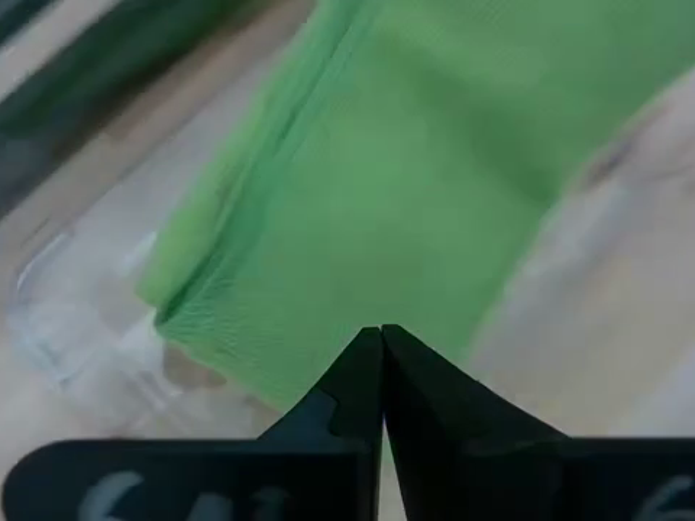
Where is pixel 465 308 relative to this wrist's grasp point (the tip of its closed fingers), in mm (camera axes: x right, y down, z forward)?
(38, -2, 73)

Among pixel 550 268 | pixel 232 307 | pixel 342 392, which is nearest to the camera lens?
pixel 342 392

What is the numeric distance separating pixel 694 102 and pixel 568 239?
0.08 m

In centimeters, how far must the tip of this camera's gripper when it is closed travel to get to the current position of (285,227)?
7.3

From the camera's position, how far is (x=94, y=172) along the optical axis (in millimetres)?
167

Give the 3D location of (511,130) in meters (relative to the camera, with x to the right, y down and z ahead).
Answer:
(0.062, -0.049, 0.180)

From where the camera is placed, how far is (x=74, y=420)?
16.5cm

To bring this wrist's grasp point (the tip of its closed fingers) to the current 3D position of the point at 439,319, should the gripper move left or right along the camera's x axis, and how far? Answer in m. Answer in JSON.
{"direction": "right", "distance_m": 0.028}

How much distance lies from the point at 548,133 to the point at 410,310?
0.09 meters

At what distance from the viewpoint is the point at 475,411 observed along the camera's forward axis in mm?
65

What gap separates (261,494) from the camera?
0.04 metres

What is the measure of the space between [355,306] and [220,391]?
0.194 ft

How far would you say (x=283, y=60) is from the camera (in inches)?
6.92

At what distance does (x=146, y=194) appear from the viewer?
0.557 feet

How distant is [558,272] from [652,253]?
0.139ft

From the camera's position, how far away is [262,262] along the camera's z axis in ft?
0.55

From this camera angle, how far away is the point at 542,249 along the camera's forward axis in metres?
0.19

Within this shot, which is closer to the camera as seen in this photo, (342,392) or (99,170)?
(342,392)

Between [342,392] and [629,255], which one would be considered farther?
[629,255]

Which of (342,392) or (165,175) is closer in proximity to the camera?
(342,392)

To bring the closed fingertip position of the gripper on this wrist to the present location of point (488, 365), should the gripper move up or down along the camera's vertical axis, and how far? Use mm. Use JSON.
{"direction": "down", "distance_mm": 21}

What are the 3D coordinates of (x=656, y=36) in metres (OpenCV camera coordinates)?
(0.123, -0.089, 0.189)

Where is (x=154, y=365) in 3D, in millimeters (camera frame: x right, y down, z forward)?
(-71, 38, 169)

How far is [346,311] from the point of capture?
17.3cm

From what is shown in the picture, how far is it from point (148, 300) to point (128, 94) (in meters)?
0.07

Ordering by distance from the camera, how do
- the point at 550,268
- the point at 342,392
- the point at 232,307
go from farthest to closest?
1. the point at 550,268
2. the point at 232,307
3. the point at 342,392

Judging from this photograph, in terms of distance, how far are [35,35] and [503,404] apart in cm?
18.5
